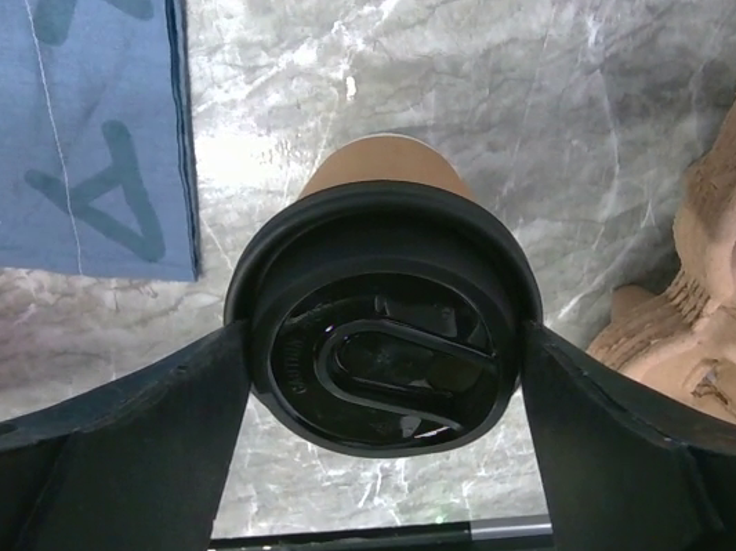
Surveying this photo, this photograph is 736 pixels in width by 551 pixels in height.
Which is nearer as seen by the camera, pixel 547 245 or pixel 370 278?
pixel 370 278

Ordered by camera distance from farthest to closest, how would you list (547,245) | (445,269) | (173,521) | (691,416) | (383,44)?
(547,245)
(383,44)
(445,269)
(173,521)
(691,416)

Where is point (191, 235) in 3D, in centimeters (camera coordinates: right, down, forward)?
(-7.6, -1.7, 23.9)

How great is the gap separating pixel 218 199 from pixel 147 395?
15.0cm

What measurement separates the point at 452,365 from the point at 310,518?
0.827 feet

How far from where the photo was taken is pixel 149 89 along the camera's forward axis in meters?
0.205

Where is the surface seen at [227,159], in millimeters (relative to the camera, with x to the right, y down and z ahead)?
(-57, -47, 223)

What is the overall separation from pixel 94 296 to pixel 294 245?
0.545 feet

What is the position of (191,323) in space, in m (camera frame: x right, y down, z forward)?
(-0.085, 0.023, 0.269)

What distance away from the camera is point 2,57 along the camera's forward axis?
0.200 m

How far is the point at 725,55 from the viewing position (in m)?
0.195

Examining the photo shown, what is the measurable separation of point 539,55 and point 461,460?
228 mm

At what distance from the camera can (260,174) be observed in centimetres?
22.5

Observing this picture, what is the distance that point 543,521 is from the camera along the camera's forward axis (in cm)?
35.2

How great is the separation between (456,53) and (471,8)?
0.052ft

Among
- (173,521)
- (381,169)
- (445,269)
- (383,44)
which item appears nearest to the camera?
(173,521)

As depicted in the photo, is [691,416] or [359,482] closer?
[691,416]

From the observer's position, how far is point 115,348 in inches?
10.94

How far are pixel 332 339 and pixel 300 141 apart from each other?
106 mm

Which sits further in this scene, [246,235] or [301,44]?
[246,235]

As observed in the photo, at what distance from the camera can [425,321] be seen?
5.47 inches

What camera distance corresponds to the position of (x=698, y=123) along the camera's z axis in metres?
0.209

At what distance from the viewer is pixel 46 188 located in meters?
0.228
